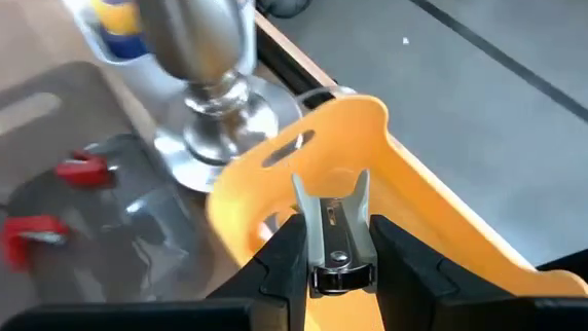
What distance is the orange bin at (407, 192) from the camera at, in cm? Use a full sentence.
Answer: The distance between the lens and the orange bin at (407, 192) is 26.2 cm.
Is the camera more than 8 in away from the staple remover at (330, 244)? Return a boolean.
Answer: False
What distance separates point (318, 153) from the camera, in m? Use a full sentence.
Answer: The distance from the camera to point (318, 153) is 0.263 m.
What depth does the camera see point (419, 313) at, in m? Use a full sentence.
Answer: Point (419, 313) is at a depth of 0.063 m.
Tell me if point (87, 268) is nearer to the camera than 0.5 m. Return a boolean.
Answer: True
